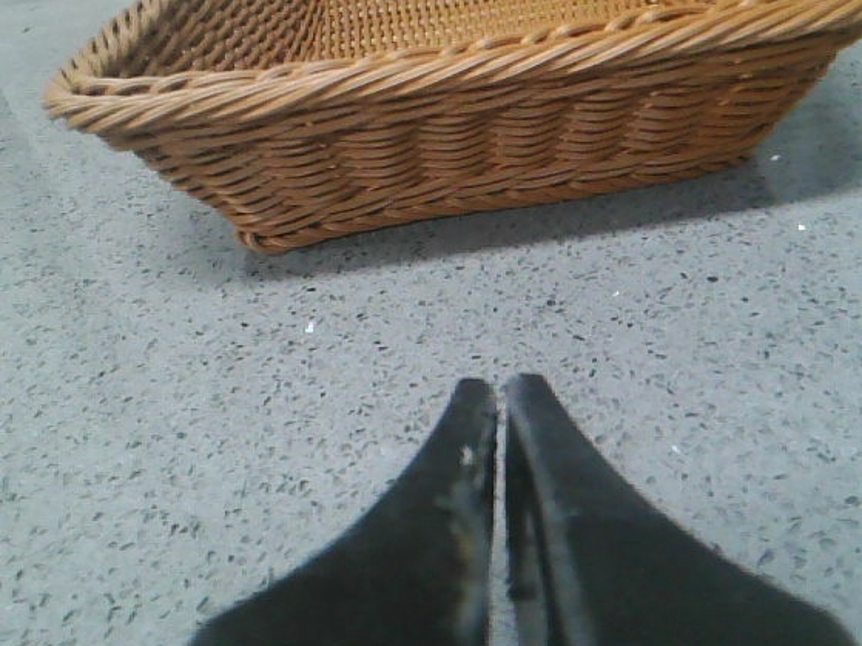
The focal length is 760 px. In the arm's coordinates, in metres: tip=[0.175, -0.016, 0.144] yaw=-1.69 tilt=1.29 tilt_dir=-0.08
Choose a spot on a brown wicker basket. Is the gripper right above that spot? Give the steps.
Brown wicker basket: pixel (461, 113)
Going straight down, the gripper lands at: (511, 609)
Error right in the image ~ -0.008 m
Error up in the image ~ 0.112 m
Image right, in the arm's axes = (cos(yaw), sin(yaw)) = (cos(-1.69), sin(-1.69)) = (-0.119, -0.993)
Image up, in the arm's axes = (-sin(yaw), cos(yaw)) = (0.993, -0.119)
Move = error right * image right + error up * image up = -0.008 * (-0.119, -0.993) + 0.112 * (0.993, -0.119) = (0.112, -0.005) m
Target = tip + move = (0.175, -0.016) + (0.112, -0.005) = (0.287, -0.021) m
Distance to move = sqrt(0.112**2 + (-0.005)**2) = 0.112 m
Lined up (within 0.02 m)? 0.112 >= 0.02, so no
